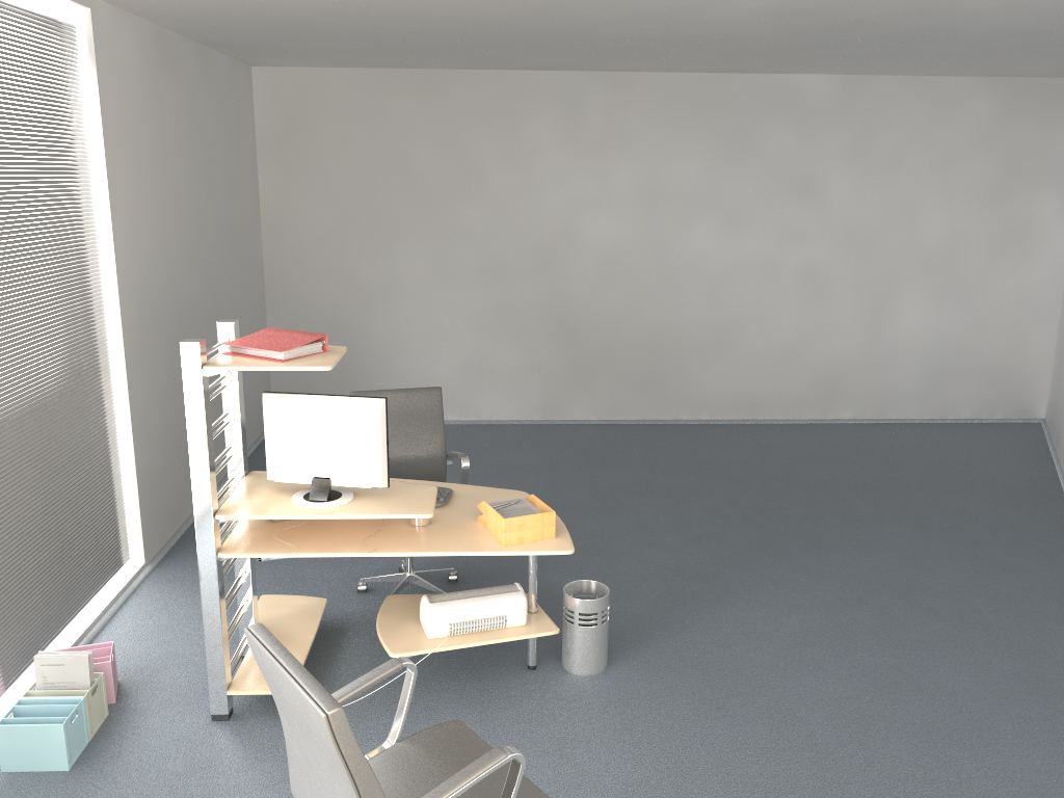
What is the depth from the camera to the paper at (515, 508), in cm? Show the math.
Edge pixels: (489, 503), (542, 512)
True size parallel to the image plane ~ 22.2 cm
Size in the image = sqrt((542 - 489)**2 + (512 - 503)**2) = 54 px
Focal length ~ 920 px
Depth = focal length * true size / size in the image = 920 * 22.2 / 54 = 378.2 cm
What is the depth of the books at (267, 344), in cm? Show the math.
Edge pixels: (232, 340), (326, 350)
True size parallel to the image plane ~ 37.6 cm
Size in the image = sqrt((326 - 232)**2 + (350 - 340)**2) = 95 px
Depth = focal length * true size / size in the image = 920 * 37.6 / 95 = 364.1 cm
